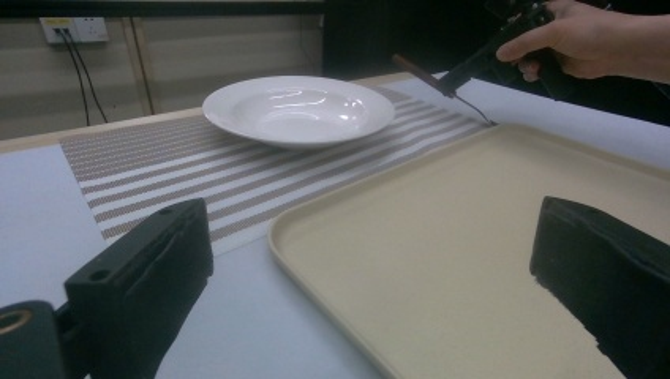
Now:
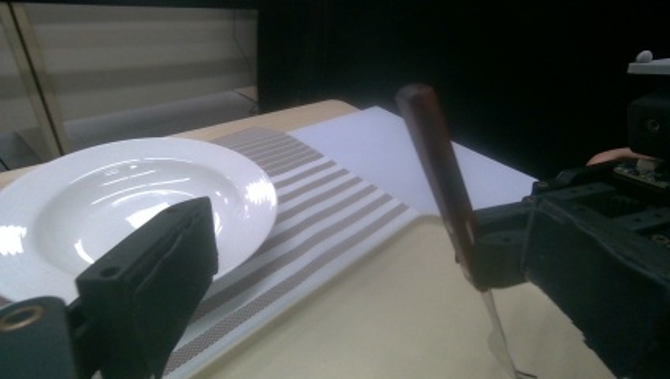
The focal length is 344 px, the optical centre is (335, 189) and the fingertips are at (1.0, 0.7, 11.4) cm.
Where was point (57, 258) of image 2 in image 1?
[250, 129]
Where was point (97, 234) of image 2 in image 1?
[269, 125]
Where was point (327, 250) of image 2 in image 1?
[430, 144]
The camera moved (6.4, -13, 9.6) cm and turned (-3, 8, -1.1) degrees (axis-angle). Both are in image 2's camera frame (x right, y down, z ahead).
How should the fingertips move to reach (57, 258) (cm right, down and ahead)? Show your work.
Match in image 1: (250, 129)
Lens distortion: small
With the camera's turn undone = (250, 129) rotated by (3, -8, 1.1) degrees = (197, 105)
Parallax in y = 105 - 258 = -153 px
Pixels from centre = 105 - 189 = -84 px
Depth = (focal length * move down - pixels from centre * move ahead) / parallax = (344 * (-13) - (-84) * 9.6) / (-153) = (-4472 - (-806.4)) / (-153) = -3665.6 / (-153) = 24.0 cm
Right of the camera ~ -19.6 cm
Down from the camera ~ 4.8 cm
Offset = (right, down, depth) - fingertips = (-19.6, 4.8, 24.0) - (1.0, 0.7, 11.4) = (-20.6, 4.1, 12.6) cm
Between the fingers? no
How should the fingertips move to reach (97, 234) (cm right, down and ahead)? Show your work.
Match in image 1: (269, 125)
Lens distortion: small
With the camera's turn undone = (269, 125) rotated by (3, -8, 1.1) degrees = (218, 102)
Parallax in y = 102 - 234 = -132 px
Pixels from centre = 102 - 189 = -87 px
Depth = (focal length * move down - pixels from centre * move ahead) / parallax = (344 * (-13) - (-87) * 9.6) / (-132) = (-4472 - (-835.2)) / (-132) = -3636.8 / (-132) = 27.6 cm
Right of the camera ~ -19.3 cm
Down from the camera ~ 3.6 cm
Offset = (right, down, depth) - fingertips = (-19.3, 3.6, 27.6) - (1.0, 0.7, 11.4) = (-20.3, 2.9, 16.2) cm
Between the fingers? no
